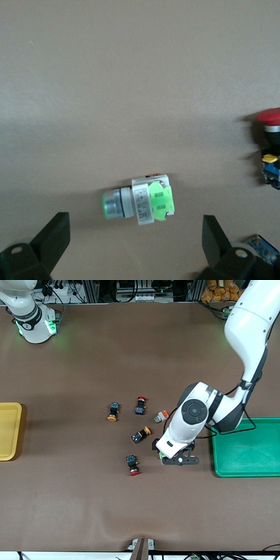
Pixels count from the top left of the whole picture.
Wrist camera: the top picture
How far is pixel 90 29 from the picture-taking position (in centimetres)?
21.1

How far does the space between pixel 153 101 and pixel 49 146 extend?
10.7 centimetres

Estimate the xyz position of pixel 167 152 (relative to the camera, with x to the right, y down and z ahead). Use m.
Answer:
(0.028, 0.013, 0.224)

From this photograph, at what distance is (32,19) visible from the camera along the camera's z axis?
0.208 metres

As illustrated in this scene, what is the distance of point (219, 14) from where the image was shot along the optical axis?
0.705 feet

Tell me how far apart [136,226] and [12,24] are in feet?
0.728

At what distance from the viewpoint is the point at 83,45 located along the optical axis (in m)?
0.212

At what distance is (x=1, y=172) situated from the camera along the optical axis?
218 millimetres

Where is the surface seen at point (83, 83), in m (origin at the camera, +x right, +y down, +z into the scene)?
(-0.053, -0.053, 0.215)

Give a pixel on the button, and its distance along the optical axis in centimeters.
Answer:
[137,201], 19.7 centimeters

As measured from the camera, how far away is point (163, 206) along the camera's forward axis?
196 mm

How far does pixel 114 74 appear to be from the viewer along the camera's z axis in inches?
8.48

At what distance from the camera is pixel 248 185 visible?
0.760 feet

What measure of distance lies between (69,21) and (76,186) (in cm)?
15.4
